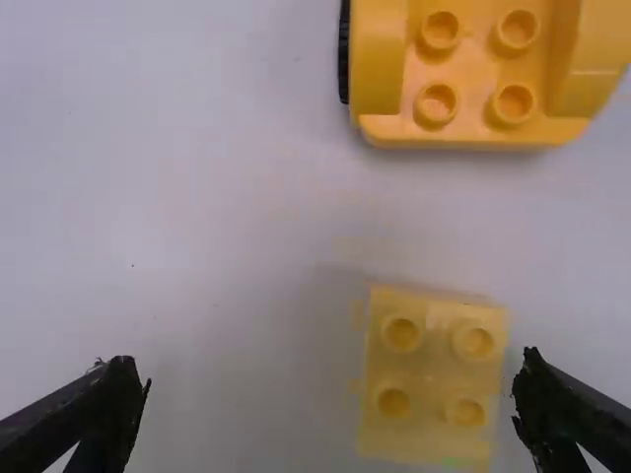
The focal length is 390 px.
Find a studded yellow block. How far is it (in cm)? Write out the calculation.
Pixel: (431, 378)
Edge pixels: (365, 370), (499, 388)
Apparent size = √((499 − 365)² + (388 − 370)²) = 135 px
Physical size ≈ 3.1 cm
Depth = focal length × physical size / apparent size = 390 × 3.1 / 135 = 9.0 cm
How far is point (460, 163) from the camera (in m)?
0.107
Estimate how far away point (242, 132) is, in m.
0.114
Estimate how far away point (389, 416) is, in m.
0.090
